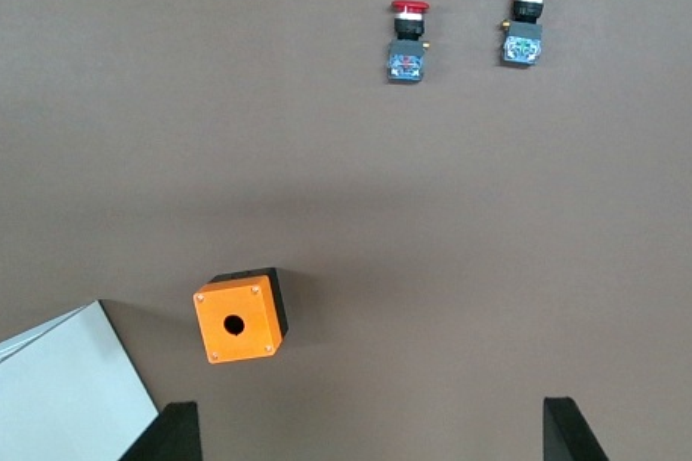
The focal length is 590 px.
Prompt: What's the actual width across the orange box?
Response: 9 cm

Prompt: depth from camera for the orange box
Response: 61 cm

